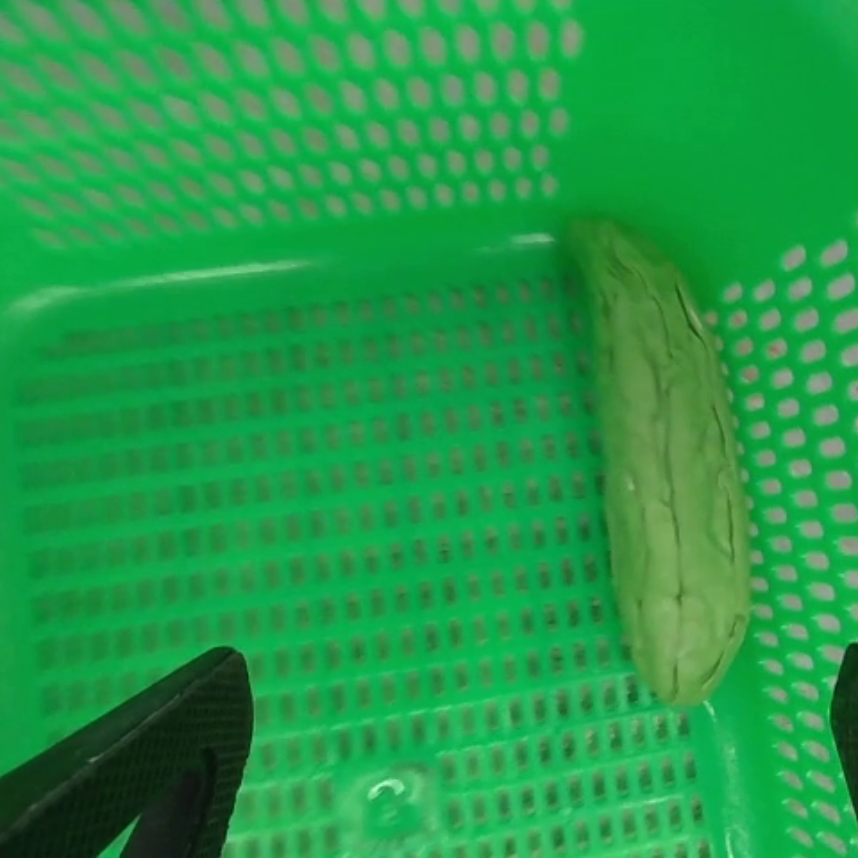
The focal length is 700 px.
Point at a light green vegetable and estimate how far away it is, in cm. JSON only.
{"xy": [671, 481], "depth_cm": 17.5}
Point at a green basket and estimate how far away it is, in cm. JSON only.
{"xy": [217, 235], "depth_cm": 18.2}
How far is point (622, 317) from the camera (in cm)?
18.2
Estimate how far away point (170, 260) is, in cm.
18.7
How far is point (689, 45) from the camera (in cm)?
12.7
